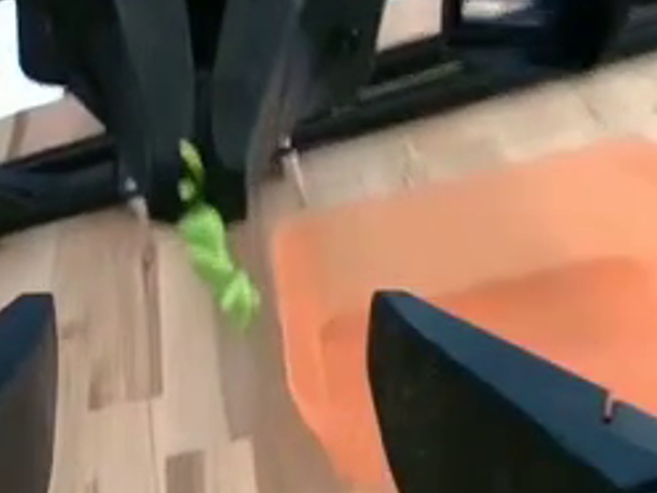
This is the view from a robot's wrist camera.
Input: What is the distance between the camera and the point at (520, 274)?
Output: 47.6 centimetres
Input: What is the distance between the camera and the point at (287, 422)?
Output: 43.4 centimetres
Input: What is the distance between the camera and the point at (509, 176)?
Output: 45.0 centimetres
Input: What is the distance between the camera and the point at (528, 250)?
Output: 47.0 centimetres
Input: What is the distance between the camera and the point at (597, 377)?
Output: 42.3 centimetres
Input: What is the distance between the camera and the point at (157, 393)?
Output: 46.3 centimetres
